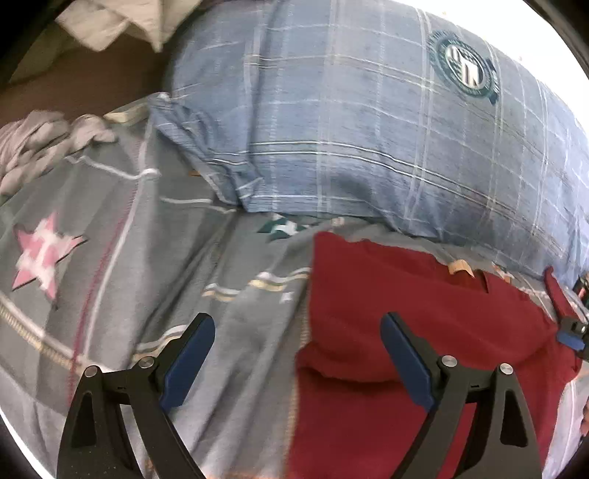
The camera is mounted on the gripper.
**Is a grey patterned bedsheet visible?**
yes

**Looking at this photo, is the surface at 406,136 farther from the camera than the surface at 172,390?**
yes

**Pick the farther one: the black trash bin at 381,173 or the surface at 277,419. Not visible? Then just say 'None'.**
None

